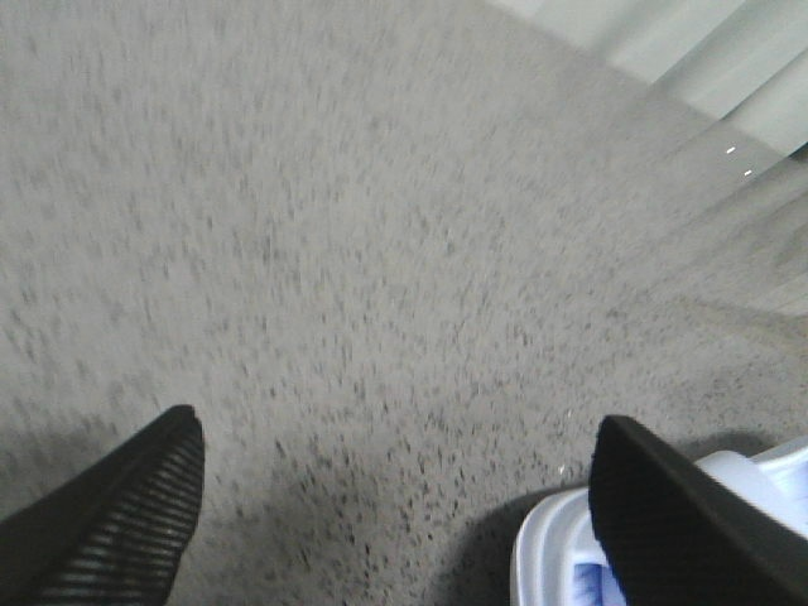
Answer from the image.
Relative to where the jaws point in the wrist view, the slipper at x=562, y=567 is 0.066 m down.
Horizontally, the slipper at x=562, y=567 is offset from the gripper to the right.
